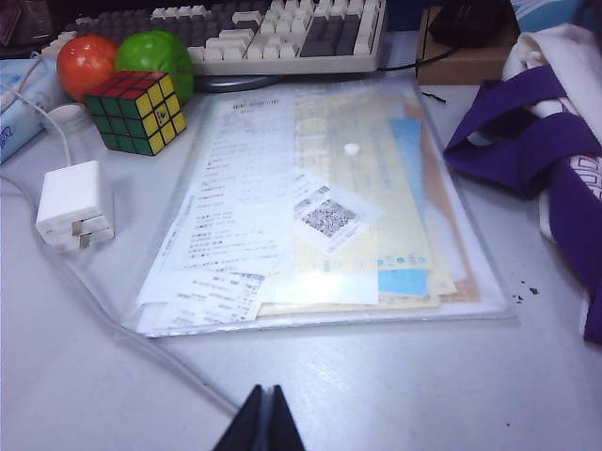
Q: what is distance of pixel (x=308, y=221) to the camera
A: It's 29.2 centimetres away.
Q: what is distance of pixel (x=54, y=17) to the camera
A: It's 59.9 centimetres away.
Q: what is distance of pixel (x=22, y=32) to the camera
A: It's 60.3 centimetres away.
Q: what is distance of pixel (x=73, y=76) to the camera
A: It's 44.5 centimetres away.
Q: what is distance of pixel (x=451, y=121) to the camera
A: It's 39.1 centimetres away.
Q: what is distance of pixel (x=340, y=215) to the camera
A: It's 29.3 centimetres away.
